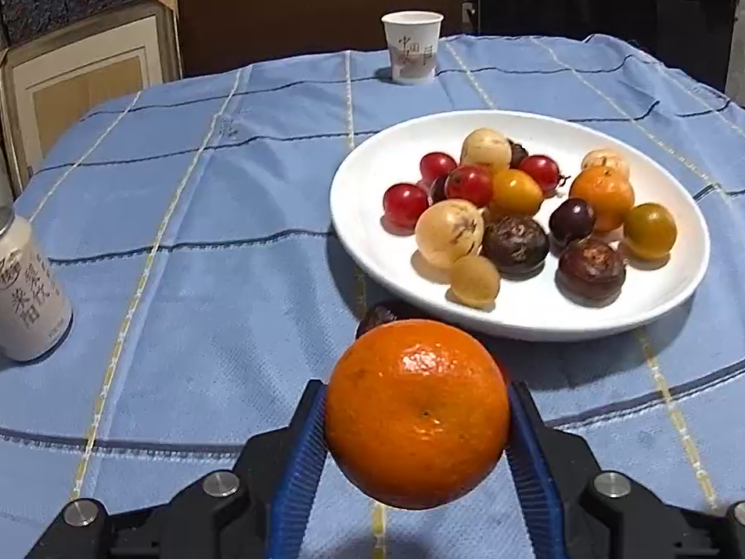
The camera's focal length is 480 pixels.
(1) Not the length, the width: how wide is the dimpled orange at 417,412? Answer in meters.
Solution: 0.042
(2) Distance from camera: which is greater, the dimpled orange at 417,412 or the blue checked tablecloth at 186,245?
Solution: blue checked tablecloth
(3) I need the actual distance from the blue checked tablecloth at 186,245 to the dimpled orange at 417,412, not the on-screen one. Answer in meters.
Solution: 0.289
